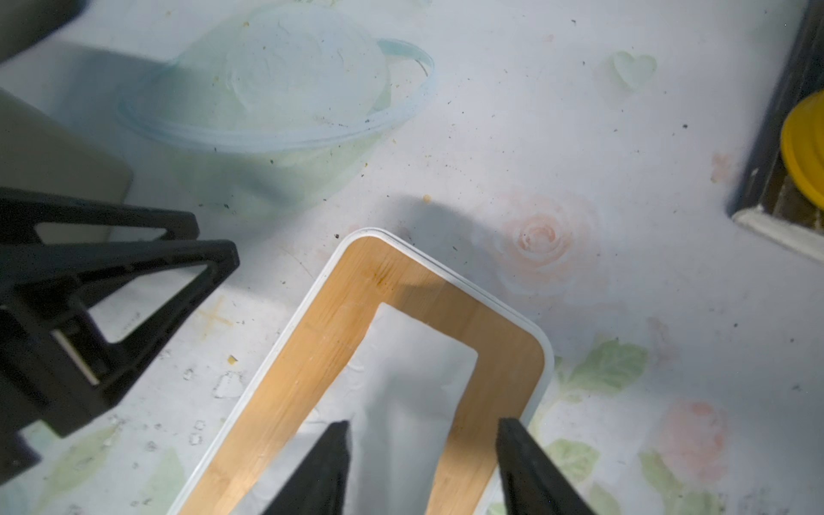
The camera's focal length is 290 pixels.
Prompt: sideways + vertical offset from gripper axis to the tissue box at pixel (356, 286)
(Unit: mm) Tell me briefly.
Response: It needs 32 millimetres to the left and 11 millimetres up.

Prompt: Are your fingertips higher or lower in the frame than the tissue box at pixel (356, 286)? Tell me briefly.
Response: The fingertips are lower in the frame.

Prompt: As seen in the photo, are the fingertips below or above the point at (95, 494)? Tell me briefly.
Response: The fingertips appear above the point at (95, 494) in the photo.

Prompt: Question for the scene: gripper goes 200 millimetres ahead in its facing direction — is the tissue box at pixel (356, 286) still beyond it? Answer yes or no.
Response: no

